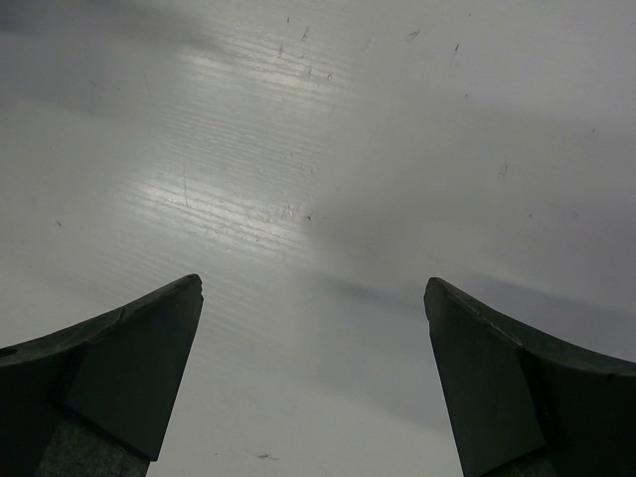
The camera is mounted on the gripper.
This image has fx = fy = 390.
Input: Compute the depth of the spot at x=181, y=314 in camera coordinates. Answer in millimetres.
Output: 130 millimetres
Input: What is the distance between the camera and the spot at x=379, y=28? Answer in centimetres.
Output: 17.6 centimetres
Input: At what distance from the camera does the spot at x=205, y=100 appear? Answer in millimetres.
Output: 203 millimetres
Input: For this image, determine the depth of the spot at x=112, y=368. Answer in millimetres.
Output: 90 millimetres
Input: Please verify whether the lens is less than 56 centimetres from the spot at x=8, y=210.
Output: yes
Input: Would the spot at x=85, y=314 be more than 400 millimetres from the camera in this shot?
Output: no
